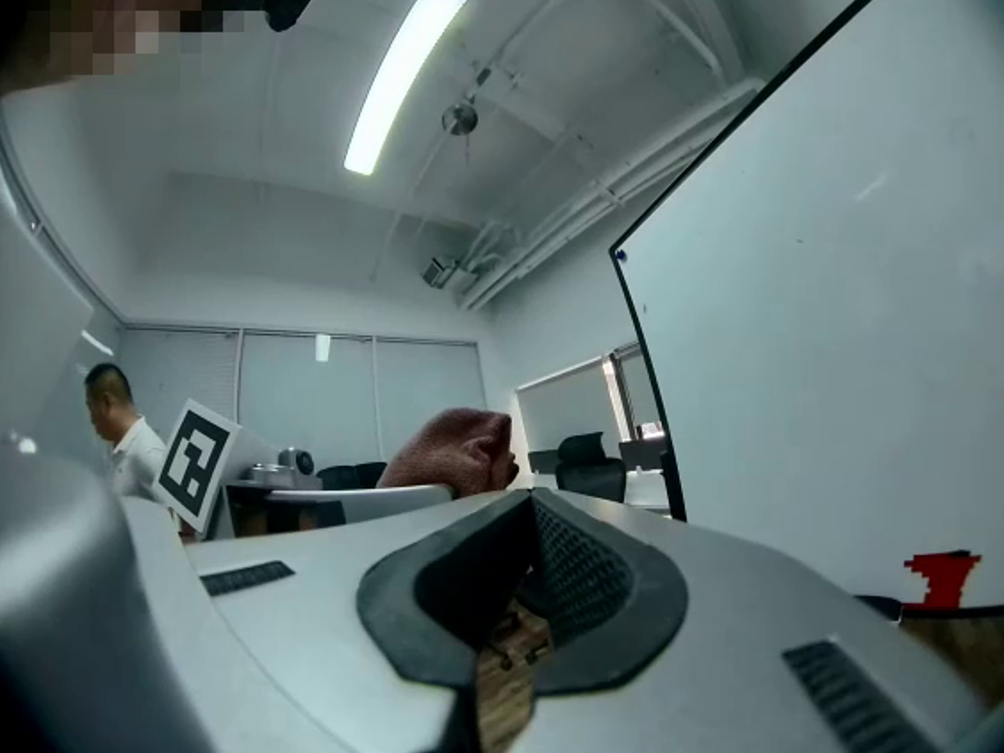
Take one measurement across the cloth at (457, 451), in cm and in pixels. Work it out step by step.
Actual size ~ 7.8 cm
Edge pixels: (404, 445), (514, 458)
Size in the image = sqrt((514 - 404)**2 + (458 - 445)**2) = 111 px
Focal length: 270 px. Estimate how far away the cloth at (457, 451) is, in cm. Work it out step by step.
Distance = focal length * actual size / size in the image = 270 * 7.8 / 111 = 19.0 cm
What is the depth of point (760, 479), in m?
0.39
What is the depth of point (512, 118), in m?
1.79
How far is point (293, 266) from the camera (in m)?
1.92
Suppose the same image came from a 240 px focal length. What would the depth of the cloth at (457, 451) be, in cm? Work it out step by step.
Distance = focal length * actual size / size in the image = 240 * 7.8 / 111 = 16.9 cm
